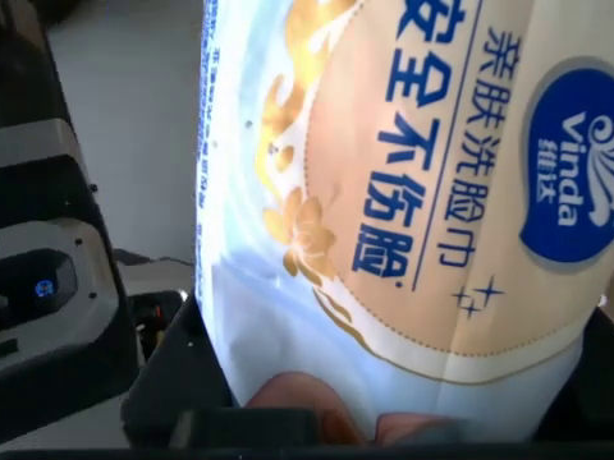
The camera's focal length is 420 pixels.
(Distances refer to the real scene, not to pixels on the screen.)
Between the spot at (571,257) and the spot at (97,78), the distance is 61 inches.
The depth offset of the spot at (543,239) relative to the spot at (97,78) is -51 inches.
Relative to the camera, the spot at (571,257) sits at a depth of 2 inches.
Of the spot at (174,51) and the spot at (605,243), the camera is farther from the spot at (174,51).
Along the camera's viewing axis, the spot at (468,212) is 2 inches out.
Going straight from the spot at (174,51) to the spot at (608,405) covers 61 inches.
